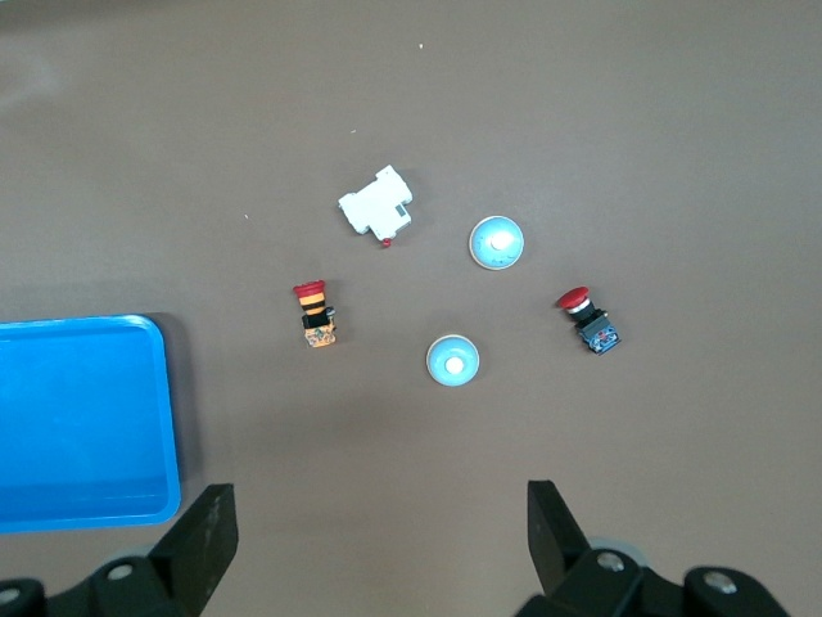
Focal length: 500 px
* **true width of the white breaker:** 7.7 centimeters.
